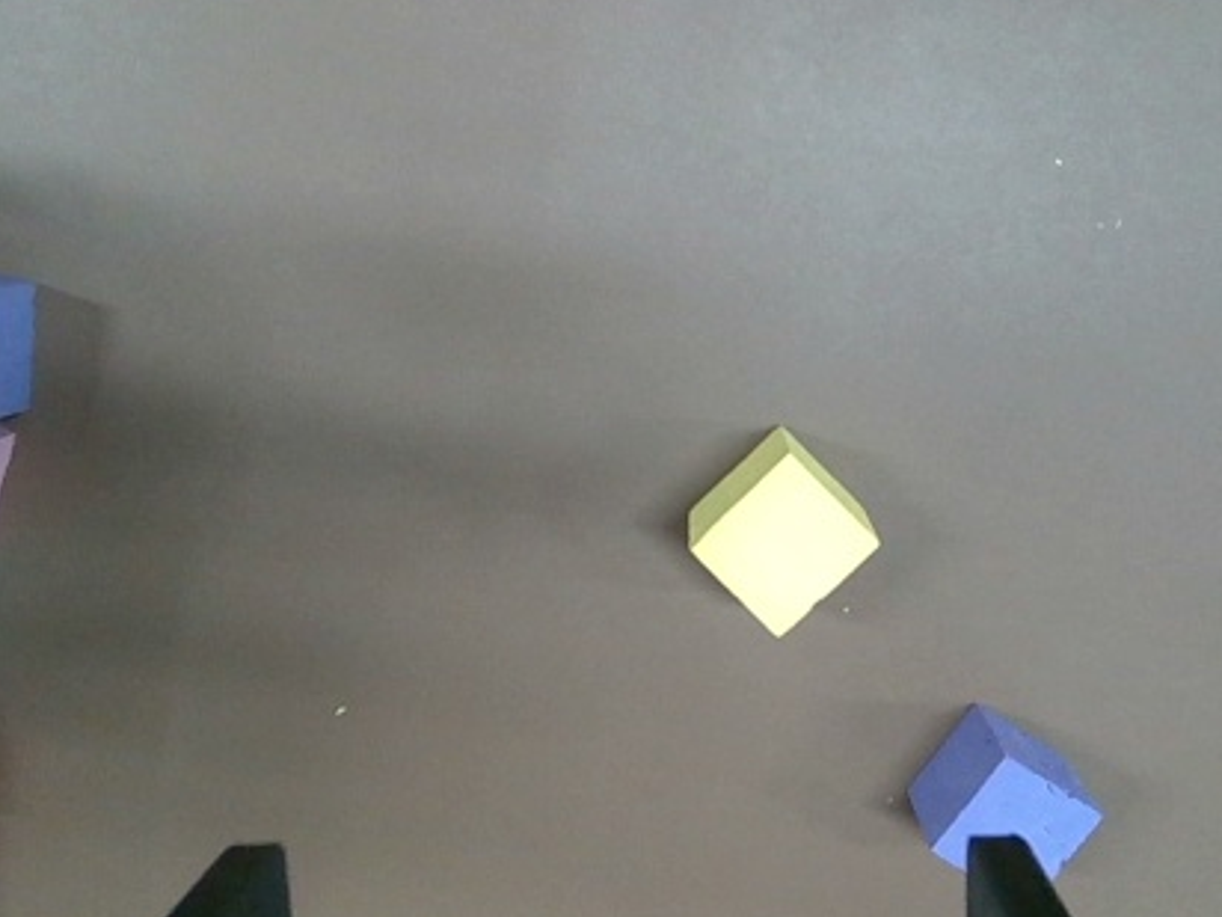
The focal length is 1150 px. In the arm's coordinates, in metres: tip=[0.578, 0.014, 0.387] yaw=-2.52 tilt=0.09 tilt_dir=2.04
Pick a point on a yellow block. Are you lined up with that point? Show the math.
Yellow block: pixel (781, 532)
Going straight down, the gripper lands at: (685, 395)
Offset right in the image ~ 0.042 m
Offset up in the image ~ -0.051 m
Image right, in the arm's axes = (cos(yaw), sin(yaw)) = (cos(-2.52), sin(-2.52)) = (-0.813, -0.582)
Image up, in the arm's axes = (-sin(yaw), cos(yaw)) = (0.582, -0.813)
Move = offset right * image right + offset up * image up = 0.042 * (-0.813, -0.582) + (-0.051) * (0.582, -0.813) = (-0.064, 0.017) m
New position = tip + move = (0.578, 0.014) + (-0.064, 0.017) = (0.514, 0.031) m
Distance to move = sqrt((-0.064)**2 + 0.017**2) = 0.066 m
Lined up (within 0.02 m)? 0.066 >= 0.02, so no
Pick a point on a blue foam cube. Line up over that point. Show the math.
Blue foam cube: pixel (992, 779)
Going straight down, the gripper lands at: (685, 395)
Offset right in the image ~ 0.139 m
Offset up in the image ~ -0.172 m
Image right, in the arm's axes = (cos(yaw), sin(yaw)) = (cos(-2.52), sin(-2.52)) = (-0.813, -0.582)
Image up, in the arm's axes = (-sin(yaw), cos(yaw)) = (0.582, -0.813)
Move = offset right * image right + offset up * image up = 0.139 * (-0.813, -0.582) + (-0.172) * (0.582, -0.813) = (-0.213, 0.059) m
New position = tip + move = (0.578, 0.014) + (-0.213, 0.059) = (0.365, 0.073) m
Distance to move = sqrt((-0.213)**2 + 0.059**2) = 0.221 m
Lined up before moving (within 0.02 m)? 0.221 >= 0.02, so no
